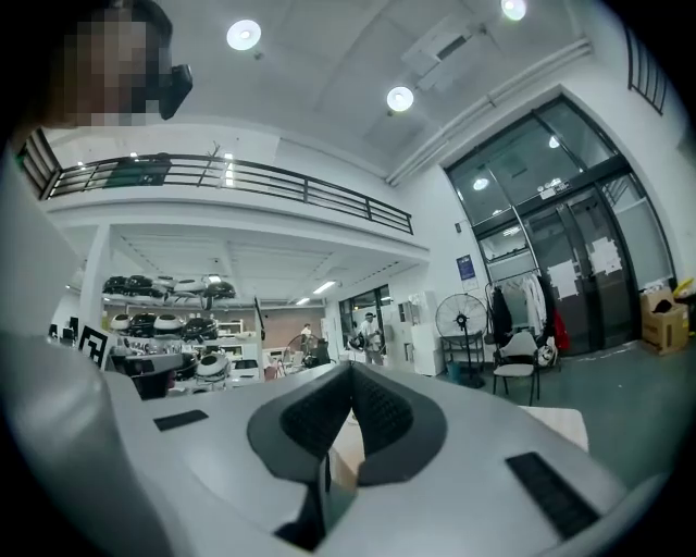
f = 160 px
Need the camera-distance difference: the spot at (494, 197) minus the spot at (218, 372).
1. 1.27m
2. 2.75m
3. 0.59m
1.
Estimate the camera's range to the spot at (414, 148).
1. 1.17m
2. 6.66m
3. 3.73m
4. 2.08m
3.
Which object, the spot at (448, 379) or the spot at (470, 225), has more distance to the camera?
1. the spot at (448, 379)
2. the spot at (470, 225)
2.
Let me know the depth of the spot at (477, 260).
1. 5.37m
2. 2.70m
2.
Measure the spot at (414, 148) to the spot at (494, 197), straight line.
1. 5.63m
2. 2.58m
2.
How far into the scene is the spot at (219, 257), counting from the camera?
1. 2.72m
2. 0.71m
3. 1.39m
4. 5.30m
1.
